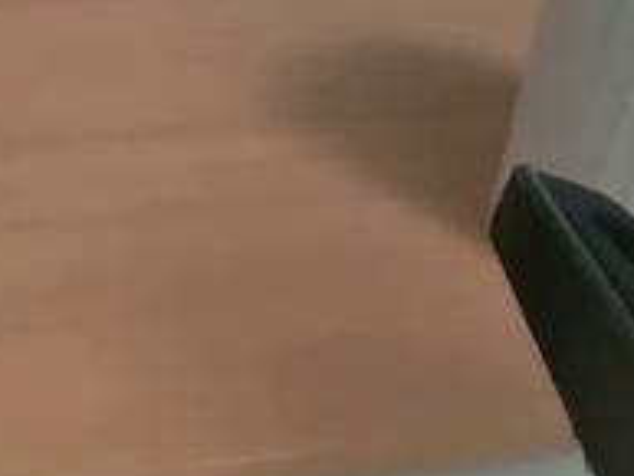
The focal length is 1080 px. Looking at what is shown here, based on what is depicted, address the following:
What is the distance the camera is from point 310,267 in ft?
1.70

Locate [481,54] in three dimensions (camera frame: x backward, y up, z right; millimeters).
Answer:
(-731, 116, 97)

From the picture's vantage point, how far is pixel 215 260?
514mm

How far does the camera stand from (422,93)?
67.8cm

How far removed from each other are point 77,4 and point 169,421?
42.7cm

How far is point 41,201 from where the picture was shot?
538 millimetres

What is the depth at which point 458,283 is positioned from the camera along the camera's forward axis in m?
0.52

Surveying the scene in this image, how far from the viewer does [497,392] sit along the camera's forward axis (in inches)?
18.16

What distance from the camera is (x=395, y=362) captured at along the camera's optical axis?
46.9 cm

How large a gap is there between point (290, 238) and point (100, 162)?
11.8cm

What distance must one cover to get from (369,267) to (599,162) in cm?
10.7

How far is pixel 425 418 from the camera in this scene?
0.44 meters

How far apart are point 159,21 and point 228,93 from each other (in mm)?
117

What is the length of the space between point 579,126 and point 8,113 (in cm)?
31.0

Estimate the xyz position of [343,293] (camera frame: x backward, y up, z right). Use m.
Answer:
(-0.503, -0.025, 0.009)

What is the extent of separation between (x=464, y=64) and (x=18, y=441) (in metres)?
0.42

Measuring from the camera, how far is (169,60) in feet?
2.26

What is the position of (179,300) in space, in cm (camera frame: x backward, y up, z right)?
(-48.4, -2.8, -6.2)
